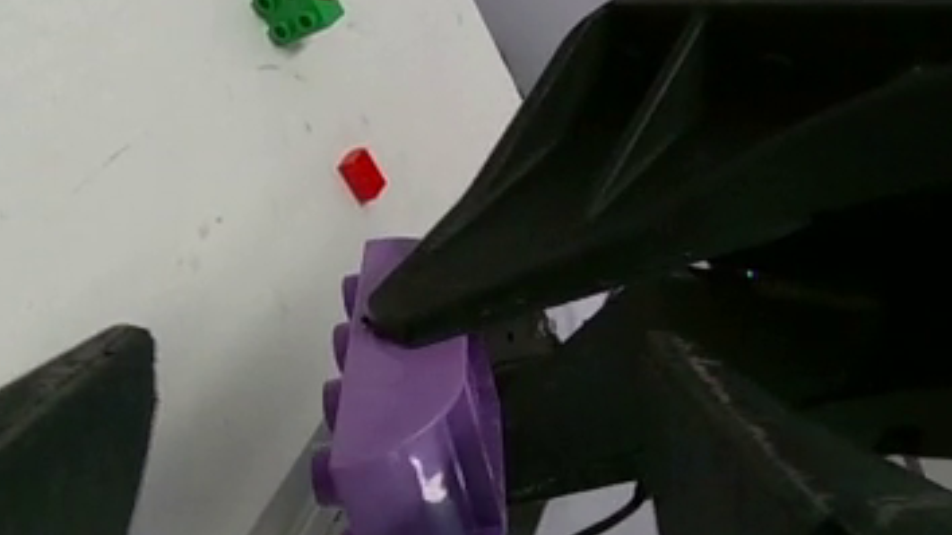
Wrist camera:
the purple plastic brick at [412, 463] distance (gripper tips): 1.6cm
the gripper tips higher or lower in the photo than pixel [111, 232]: lower
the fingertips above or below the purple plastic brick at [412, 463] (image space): above
